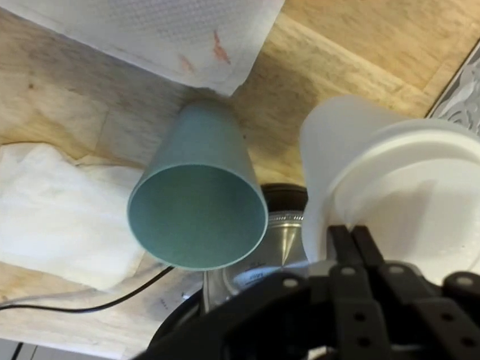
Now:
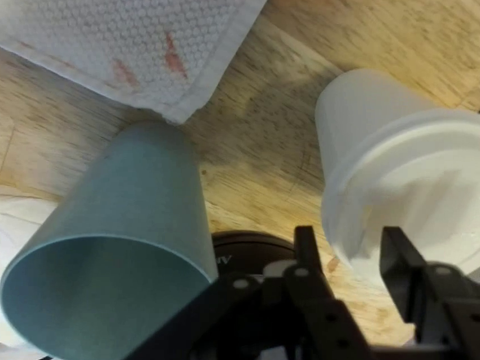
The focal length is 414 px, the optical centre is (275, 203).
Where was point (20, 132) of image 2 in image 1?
[112, 115]
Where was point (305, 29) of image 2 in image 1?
[314, 19]
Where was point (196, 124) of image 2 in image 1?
[237, 99]
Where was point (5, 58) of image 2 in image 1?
[102, 61]
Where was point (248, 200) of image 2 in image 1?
[280, 157]
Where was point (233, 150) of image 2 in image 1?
[266, 117]
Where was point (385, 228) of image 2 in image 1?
moved
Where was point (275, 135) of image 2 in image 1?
[297, 103]
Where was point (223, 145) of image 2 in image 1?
[258, 114]
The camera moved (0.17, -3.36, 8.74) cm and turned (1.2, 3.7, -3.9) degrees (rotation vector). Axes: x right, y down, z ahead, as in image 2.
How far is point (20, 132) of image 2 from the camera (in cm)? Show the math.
Match in image 1: (112, 115)
Lens distortion: small
Corrected for the turn = (112, 115) rotated by (-1.2, -3.7, 3.9) degrees = (87, 110)
Parallax in x = 87 − 20 = 67 px
Pixels from centre = 87 − 275 = -188 px
Depth = (focal length × move right − pixels from centre × move ahead) / parallax = (414 × 0.17 − (-188) × 8.74) / 67 = (70.38 − (-1643.12)) / 67 = 1713.5 / 67 = 25.6 cm
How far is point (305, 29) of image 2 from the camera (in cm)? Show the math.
Match in image 1: (314, 19)
Lens distortion: small
Corrected for the turn = (314, 19) rotated by (-1.2, -3.7, 3.9) degrees = (299, 32)
Parallax in x = 299 − 305 = -6 px, too small to triangulate
Depth ≈ 23.7 cm
